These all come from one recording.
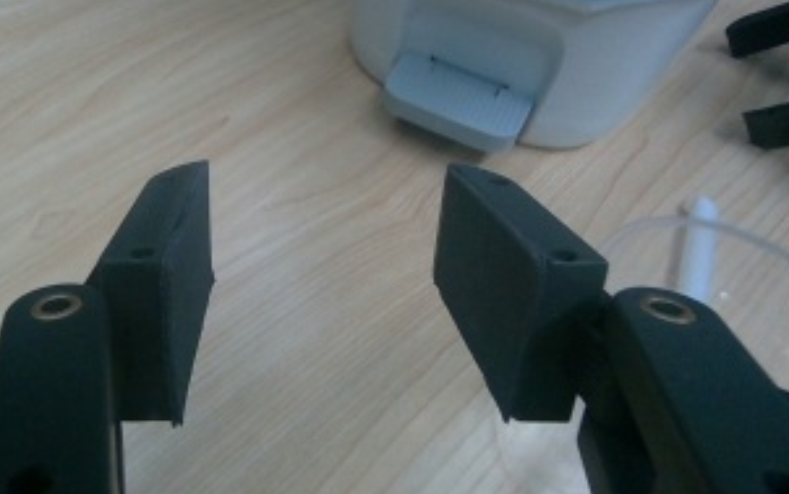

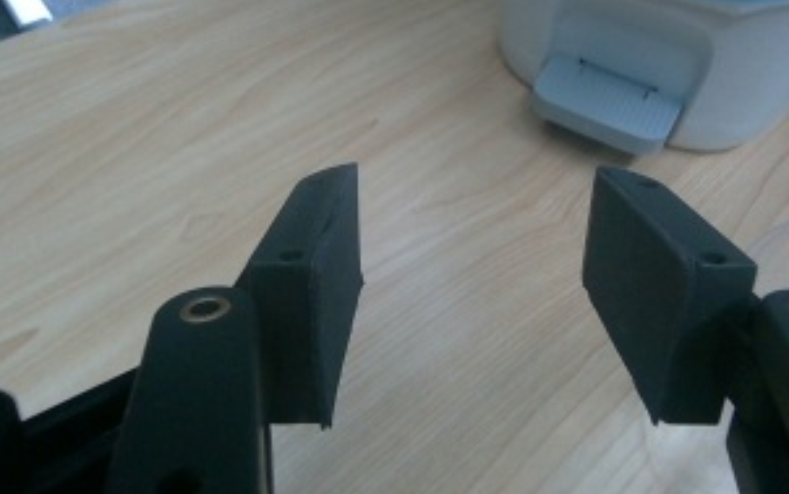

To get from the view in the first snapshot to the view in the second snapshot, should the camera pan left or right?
left

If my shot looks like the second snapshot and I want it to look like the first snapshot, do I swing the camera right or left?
right

